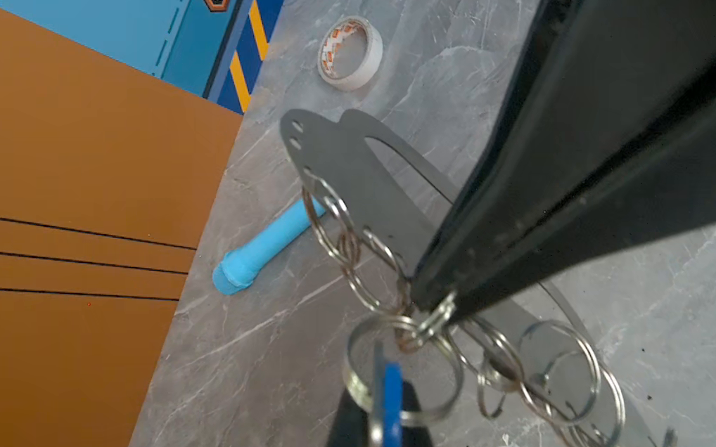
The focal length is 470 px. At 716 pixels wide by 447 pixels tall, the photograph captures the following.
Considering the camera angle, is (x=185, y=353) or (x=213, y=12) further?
(x=185, y=353)

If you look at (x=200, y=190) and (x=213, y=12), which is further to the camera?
(x=200, y=190)

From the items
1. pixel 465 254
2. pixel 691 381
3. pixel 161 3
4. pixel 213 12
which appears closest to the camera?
pixel 465 254

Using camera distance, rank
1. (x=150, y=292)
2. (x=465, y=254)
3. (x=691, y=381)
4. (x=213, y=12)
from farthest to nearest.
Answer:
(x=150, y=292), (x=213, y=12), (x=691, y=381), (x=465, y=254)

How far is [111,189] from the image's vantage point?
0.629 metres

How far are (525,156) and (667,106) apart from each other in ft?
0.069

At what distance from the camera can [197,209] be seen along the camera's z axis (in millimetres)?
731

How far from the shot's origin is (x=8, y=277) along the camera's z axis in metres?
0.577

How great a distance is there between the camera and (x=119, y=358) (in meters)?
0.709

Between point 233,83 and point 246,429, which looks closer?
point 246,429

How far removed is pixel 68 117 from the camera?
568 millimetres

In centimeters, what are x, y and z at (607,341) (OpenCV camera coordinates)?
(20.3, 8.7, 39.7)

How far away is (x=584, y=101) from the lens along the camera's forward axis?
6.7 cm

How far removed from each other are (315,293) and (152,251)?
0.868ft

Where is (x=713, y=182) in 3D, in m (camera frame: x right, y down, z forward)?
(0.051, -0.006, 0.065)

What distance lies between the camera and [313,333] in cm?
58.4

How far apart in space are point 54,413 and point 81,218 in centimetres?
23.9

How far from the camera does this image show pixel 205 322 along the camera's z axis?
0.704m

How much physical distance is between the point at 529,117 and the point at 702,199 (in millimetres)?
27

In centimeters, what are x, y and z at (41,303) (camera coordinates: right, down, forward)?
(-38.1, 8.4, 61.1)

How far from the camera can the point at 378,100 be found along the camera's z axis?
58.0 cm

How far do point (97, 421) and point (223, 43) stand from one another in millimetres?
519

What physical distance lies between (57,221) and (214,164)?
0.211 metres
